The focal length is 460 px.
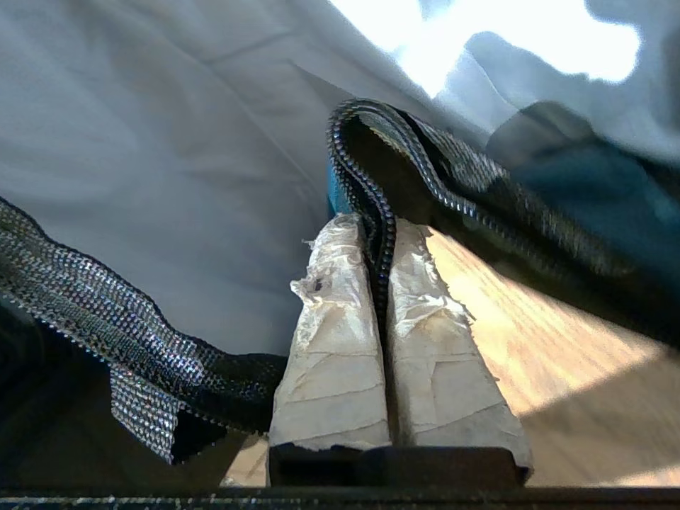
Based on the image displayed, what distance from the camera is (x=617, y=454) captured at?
36.8 cm

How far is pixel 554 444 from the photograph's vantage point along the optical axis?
15.75 inches

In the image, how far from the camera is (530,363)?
1.144 ft

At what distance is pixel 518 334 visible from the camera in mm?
337

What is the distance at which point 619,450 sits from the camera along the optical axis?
1.197ft

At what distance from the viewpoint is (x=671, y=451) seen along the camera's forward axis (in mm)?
340
